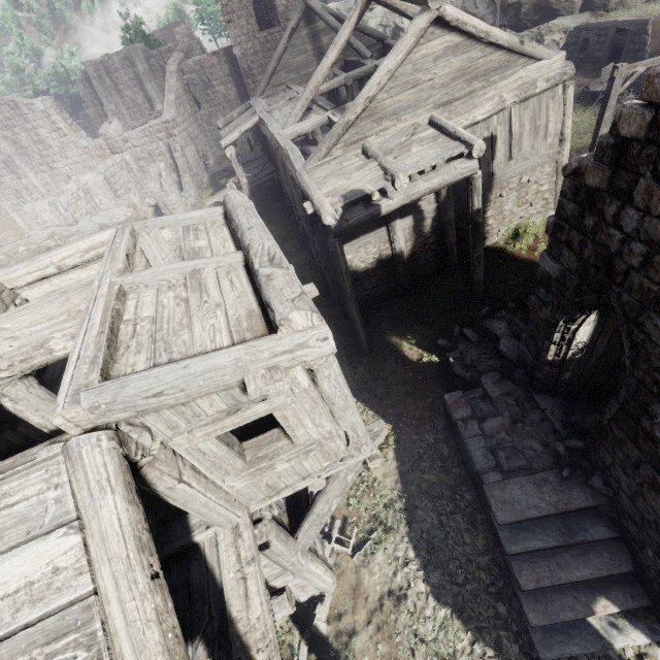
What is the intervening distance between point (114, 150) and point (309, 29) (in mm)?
17746

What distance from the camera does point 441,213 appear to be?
12.2 m

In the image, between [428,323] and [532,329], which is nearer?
[532,329]

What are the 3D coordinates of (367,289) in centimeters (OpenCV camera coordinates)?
(155, -168, 1357)

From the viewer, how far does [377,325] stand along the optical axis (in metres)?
13.4

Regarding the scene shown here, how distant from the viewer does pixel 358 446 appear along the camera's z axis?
5039 mm

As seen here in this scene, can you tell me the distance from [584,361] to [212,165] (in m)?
32.2

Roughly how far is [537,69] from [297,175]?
27.0 feet

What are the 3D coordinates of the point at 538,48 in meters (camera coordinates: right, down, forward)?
(6.31, -8.49, 9.97)

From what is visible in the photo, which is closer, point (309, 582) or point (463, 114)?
point (309, 582)

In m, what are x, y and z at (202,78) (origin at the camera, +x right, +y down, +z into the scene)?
(-10.49, -20.68, 27.17)

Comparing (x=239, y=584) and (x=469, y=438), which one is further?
(x=469, y=438)

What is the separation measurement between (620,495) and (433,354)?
604 centimetres

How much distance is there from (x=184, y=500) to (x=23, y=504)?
1.53m

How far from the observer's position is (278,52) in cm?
1883

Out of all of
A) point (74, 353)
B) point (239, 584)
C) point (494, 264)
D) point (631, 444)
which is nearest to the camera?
point (74, 353)

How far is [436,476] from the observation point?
9.33m

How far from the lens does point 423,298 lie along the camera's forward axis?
43.8 feet

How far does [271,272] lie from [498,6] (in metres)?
32.8

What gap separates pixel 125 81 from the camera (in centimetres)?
3109

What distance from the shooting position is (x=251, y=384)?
3.23 meters

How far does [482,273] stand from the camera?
11672mm

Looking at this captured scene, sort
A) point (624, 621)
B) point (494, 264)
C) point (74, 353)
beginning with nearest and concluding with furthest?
1. point (74, 353)
2. point (624, 621)
3. point (494, 264)
